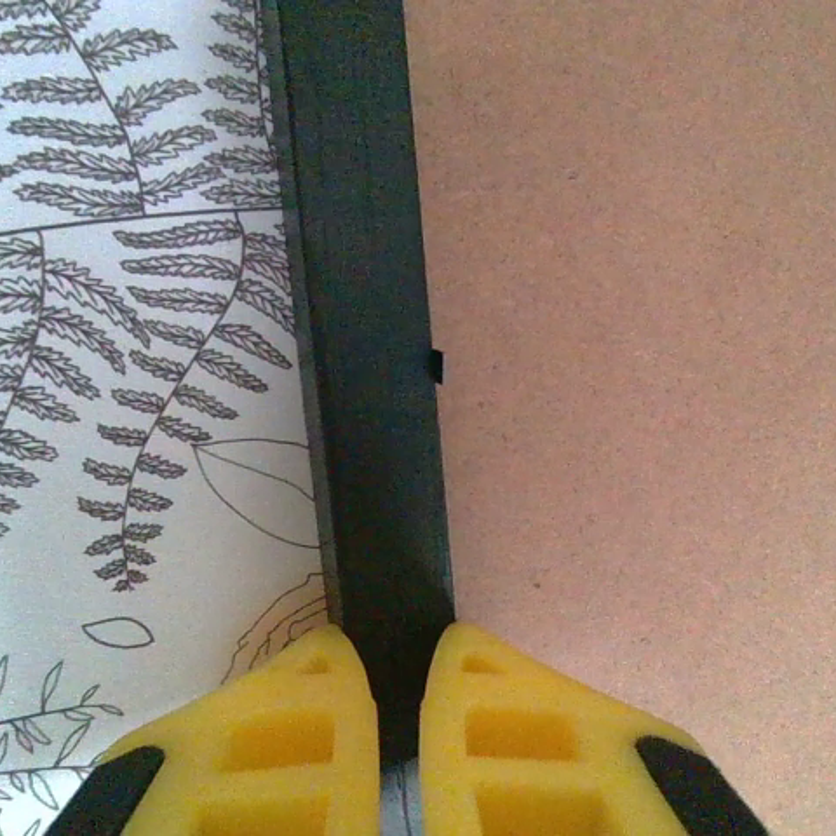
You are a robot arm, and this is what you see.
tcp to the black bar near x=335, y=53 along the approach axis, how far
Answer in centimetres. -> ~2.6 centimetres.
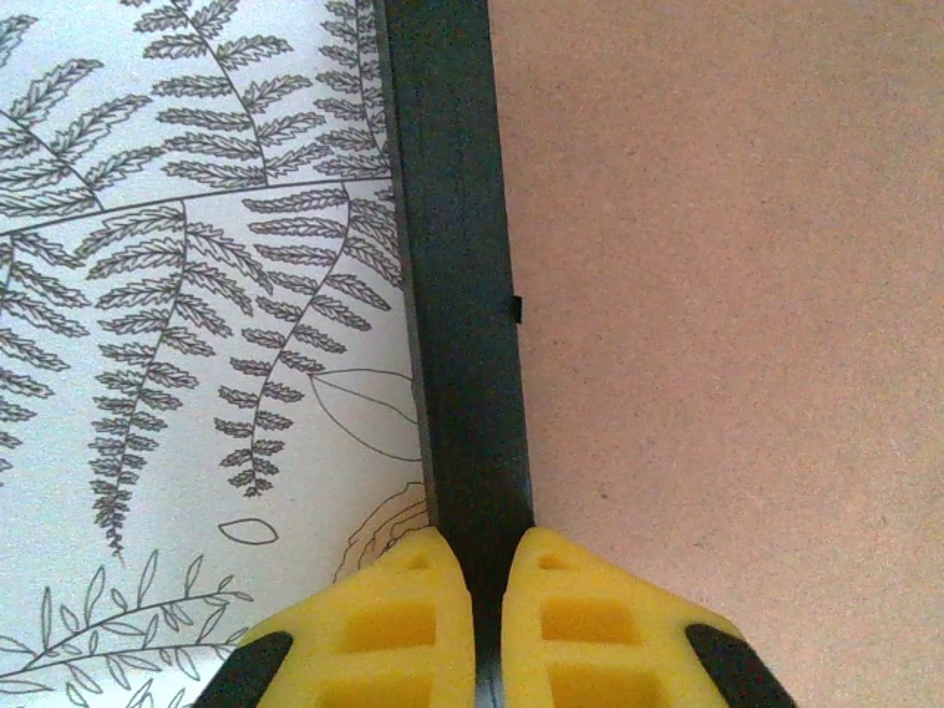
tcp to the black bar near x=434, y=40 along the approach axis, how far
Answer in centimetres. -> ~2.9 centimetres.
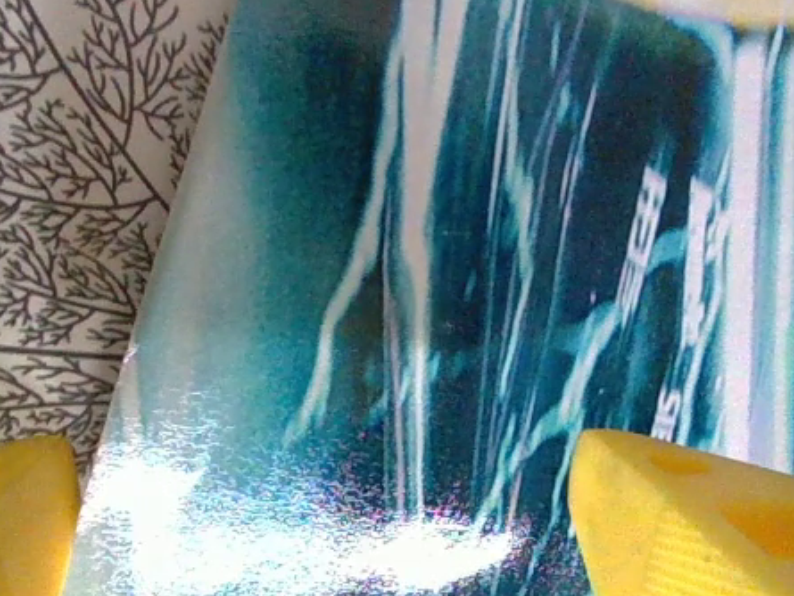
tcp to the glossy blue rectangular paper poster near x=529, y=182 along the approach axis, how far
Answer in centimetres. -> ~3.1 centimetres.
